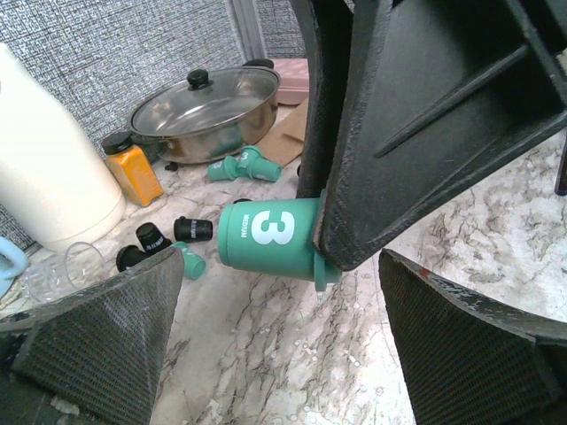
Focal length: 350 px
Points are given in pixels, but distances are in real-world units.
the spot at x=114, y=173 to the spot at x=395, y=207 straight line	0.49 meters
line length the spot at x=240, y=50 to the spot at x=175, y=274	0.83 meters
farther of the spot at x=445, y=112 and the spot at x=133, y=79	the spot at x=133, y=79
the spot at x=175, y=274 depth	0.14 meters
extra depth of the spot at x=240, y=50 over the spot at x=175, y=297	0.71 meters
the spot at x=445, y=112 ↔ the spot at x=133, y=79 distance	0.67 meters
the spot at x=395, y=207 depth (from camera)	0.11 meters
